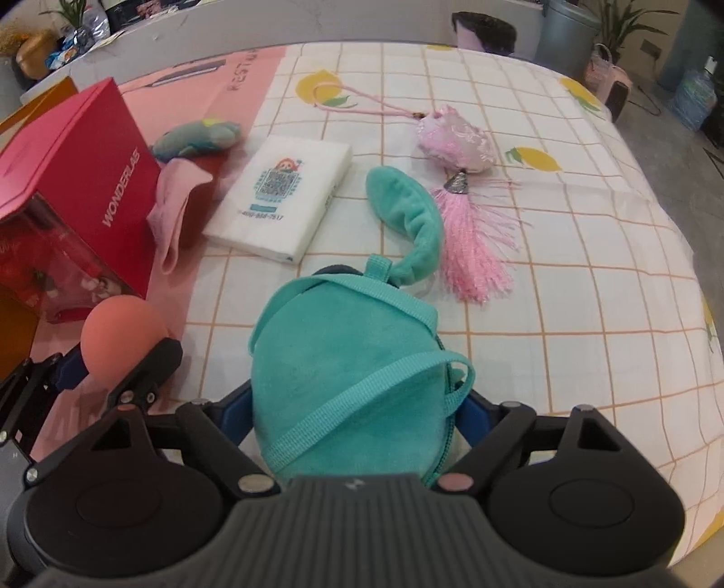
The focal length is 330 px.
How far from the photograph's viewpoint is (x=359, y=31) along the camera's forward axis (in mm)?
1134

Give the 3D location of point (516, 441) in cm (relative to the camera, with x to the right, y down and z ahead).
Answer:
(3.7, 3.2, 6.9)

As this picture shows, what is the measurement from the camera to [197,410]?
0.084 metres

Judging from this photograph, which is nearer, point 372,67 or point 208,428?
point 208,428

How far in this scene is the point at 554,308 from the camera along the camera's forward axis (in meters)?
0.184

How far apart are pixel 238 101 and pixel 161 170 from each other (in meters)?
0.131

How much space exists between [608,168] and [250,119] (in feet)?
1.103

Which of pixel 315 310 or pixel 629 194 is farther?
pixel 629 194

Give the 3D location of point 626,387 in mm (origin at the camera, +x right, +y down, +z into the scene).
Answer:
(169, 52, 159)

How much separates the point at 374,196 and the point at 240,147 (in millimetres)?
136

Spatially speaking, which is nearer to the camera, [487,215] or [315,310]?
[315,310]

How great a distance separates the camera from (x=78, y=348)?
14.6 centimetres

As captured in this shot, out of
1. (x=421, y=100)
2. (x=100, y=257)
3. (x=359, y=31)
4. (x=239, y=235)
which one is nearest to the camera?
(x=100, y=257)

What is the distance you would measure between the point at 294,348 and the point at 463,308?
0.110m

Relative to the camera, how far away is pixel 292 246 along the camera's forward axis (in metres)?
0.193

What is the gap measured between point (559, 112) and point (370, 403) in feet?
1.188

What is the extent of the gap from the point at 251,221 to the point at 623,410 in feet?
0.859

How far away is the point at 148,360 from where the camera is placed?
0.143m

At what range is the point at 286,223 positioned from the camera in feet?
0.648

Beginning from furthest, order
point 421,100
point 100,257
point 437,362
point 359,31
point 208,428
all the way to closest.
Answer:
point 359,31
point 421,100
point 100,257
point 437,362
point 208,428

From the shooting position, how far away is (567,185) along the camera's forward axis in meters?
0.224

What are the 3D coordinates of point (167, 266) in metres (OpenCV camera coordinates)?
(-0.119, -0.024, 0.189)

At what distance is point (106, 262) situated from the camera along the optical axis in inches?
6.12
